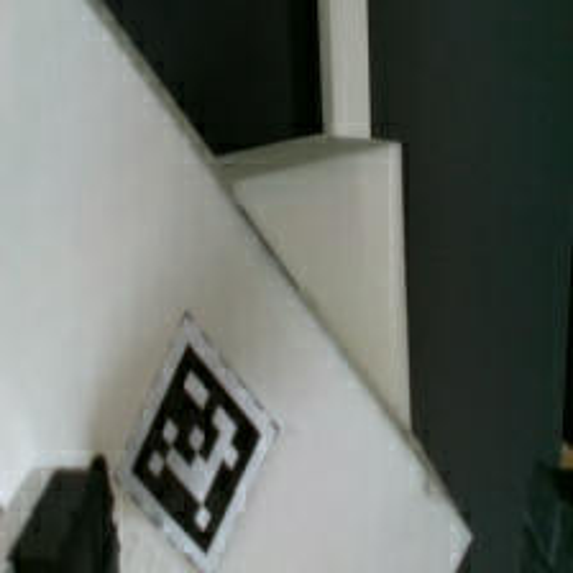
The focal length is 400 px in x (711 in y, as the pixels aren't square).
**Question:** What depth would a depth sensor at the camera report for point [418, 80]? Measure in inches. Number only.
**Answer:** 9.7

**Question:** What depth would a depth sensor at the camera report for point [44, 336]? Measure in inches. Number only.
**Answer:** 3.1

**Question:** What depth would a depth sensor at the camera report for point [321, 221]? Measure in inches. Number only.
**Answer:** 4.5

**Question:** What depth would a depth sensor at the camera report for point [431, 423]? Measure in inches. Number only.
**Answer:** 10.7

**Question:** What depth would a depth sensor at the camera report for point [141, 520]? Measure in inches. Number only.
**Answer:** 3.4

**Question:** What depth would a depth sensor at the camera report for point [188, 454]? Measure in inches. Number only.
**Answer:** 3.4

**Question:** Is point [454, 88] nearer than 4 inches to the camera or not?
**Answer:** Nope

